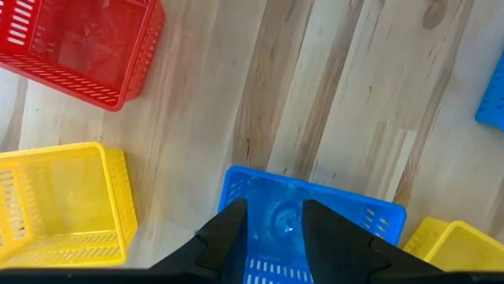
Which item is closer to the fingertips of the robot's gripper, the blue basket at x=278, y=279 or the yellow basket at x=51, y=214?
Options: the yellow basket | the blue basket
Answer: the blue basket
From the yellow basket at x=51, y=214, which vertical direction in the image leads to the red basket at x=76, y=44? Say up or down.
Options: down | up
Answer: up
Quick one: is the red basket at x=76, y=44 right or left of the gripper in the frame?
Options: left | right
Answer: left
